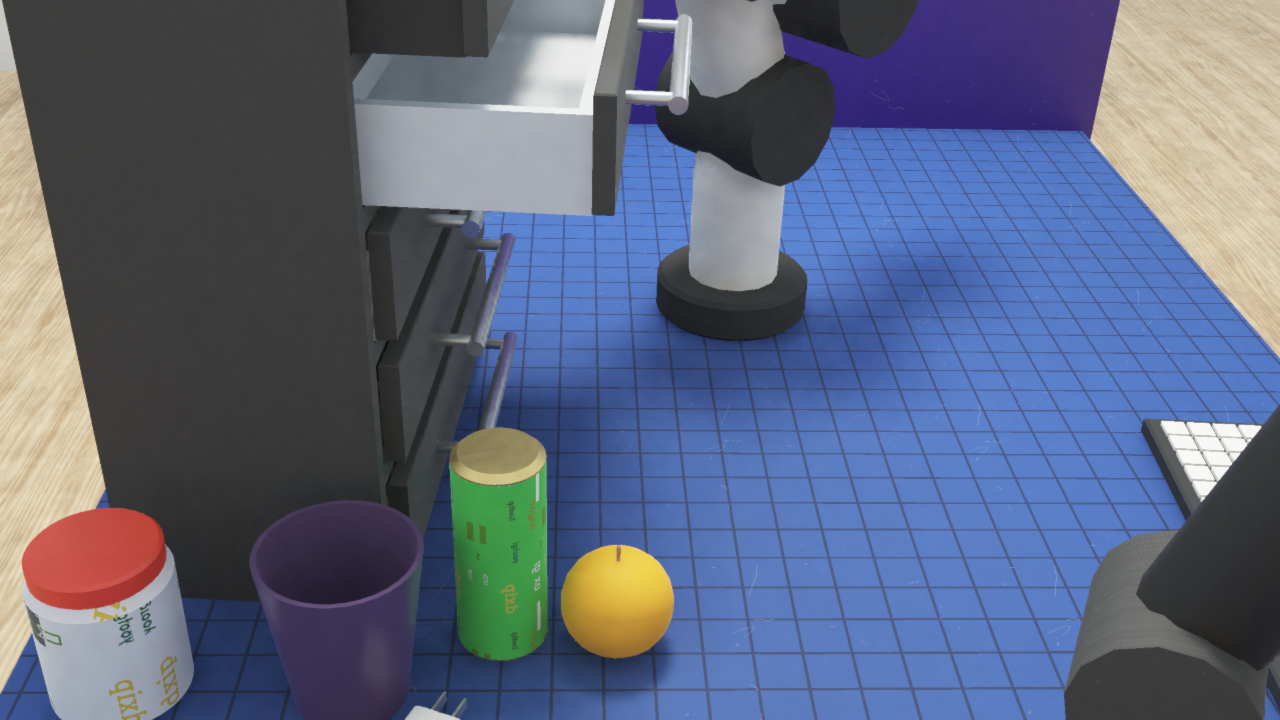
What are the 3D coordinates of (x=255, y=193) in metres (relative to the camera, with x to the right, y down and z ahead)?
(-0.196, -0.085, 0.686)

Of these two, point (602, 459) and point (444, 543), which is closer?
point (444, 543)

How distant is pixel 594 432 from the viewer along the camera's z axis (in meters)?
1.00

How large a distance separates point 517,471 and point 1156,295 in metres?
0.73

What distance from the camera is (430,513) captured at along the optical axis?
0.88 m

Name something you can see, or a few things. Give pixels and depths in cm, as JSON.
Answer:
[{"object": "can", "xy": [500, 542], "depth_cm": 73.8}]

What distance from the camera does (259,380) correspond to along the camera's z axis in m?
0.74

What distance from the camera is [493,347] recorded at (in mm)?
1007

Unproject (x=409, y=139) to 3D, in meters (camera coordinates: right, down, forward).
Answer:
(-0.118, -0.113, 0.690)

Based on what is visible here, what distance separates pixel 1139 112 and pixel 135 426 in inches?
130.59

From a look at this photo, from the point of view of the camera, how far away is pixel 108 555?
2.303 ft

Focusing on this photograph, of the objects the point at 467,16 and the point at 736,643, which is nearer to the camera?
the point at 467,16

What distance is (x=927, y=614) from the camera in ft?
2.74

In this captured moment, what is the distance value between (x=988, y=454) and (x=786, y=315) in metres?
0.22

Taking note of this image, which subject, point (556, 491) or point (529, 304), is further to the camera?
point (529, 304)

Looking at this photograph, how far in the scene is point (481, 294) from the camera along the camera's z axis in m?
1.06

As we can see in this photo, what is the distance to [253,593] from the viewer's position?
2.699 ft

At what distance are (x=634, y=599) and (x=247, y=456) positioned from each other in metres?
0.23
